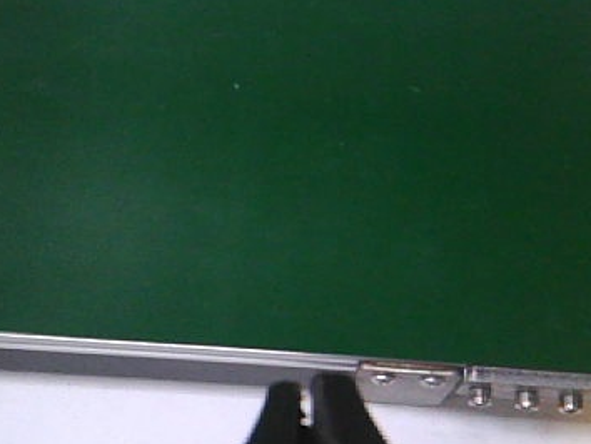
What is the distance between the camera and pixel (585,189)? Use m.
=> Around 0.280 meters.
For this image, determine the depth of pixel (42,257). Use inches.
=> About 10.9 inches.
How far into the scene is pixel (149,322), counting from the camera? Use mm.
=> Roughly 267 millimeters from the viewpoint.
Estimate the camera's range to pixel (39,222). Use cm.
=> Around 28.1 centimeters.
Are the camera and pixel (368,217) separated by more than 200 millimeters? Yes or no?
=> yes
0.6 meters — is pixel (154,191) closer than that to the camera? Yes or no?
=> yes
